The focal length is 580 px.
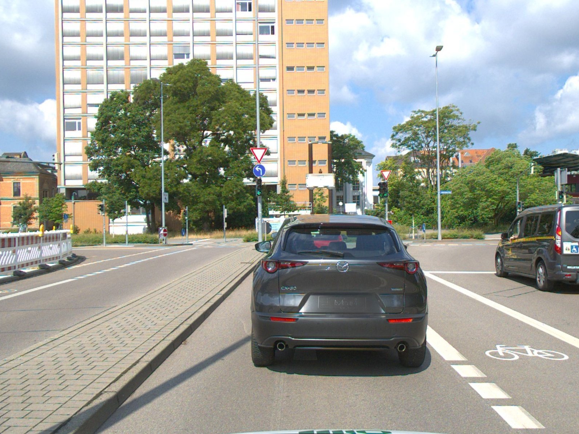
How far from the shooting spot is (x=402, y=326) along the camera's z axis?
526cm

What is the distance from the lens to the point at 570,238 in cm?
1174

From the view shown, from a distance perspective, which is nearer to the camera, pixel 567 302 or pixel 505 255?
pixel 567 302

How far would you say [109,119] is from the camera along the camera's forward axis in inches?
2579

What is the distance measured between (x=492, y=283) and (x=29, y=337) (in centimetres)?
1025

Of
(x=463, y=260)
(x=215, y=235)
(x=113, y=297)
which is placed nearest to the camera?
(x=113, y=297)

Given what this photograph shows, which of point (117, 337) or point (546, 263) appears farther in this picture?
point (546, 263)

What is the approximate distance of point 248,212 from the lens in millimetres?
73669

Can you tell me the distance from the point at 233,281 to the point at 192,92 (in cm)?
5774

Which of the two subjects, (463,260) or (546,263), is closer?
(546,263)

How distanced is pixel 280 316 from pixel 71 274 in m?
14.0

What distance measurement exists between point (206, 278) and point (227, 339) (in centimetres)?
615

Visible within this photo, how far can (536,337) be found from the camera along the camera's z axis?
293 inches

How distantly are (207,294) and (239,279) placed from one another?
2.59m

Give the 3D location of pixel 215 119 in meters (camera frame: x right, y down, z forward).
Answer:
(-8.34, -10.45, 66.18)

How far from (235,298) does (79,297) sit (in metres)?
3.30

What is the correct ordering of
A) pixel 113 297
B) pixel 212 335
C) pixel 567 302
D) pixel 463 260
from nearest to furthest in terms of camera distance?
pixel 212 335
pixel 567 302
pixel 113 297
pixel 463 260

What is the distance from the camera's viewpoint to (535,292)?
1188 centimetres

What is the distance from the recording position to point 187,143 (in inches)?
3062

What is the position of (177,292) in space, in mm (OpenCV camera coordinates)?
(-2071, 1328, 10902)

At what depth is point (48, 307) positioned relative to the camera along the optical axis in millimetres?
10476

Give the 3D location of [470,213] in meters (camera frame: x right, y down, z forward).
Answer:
(21.30, -0.44, 68.00)

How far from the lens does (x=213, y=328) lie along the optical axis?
26.4 ft
